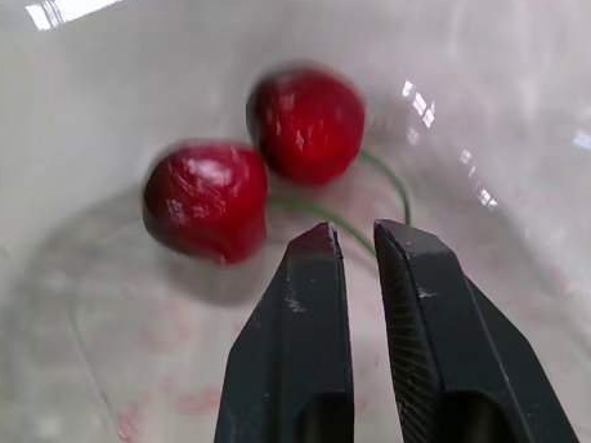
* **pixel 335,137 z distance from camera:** 13 centimetres.
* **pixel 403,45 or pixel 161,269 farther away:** Pixel 403,45.
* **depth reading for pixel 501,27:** 17 centimetres.
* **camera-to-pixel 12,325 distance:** 14 centimetres.
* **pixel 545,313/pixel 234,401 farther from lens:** Pixel 545,313.
